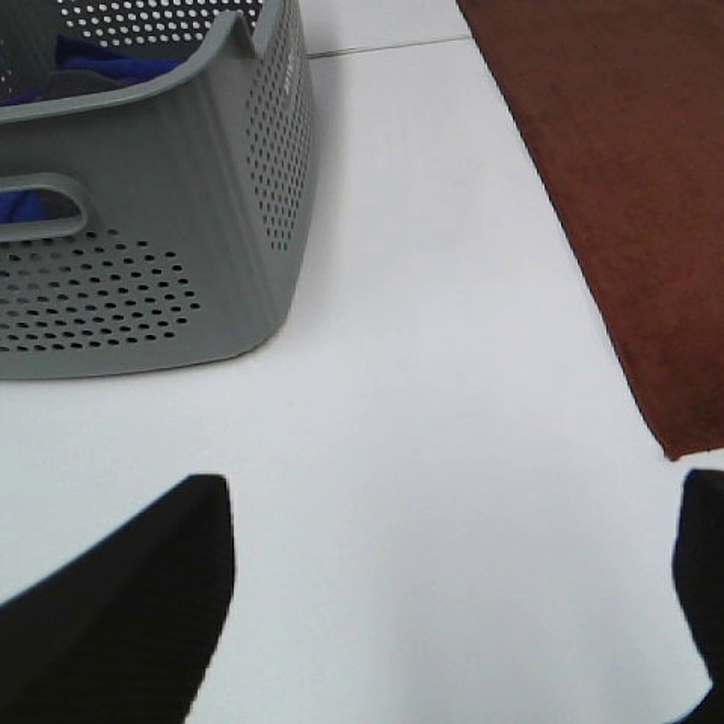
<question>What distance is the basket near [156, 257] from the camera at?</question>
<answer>Maybe 14.8 in.</answer>
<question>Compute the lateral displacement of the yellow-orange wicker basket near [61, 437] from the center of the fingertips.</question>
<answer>This photo doesn't show any yellow-orange wicker basket.</answer>
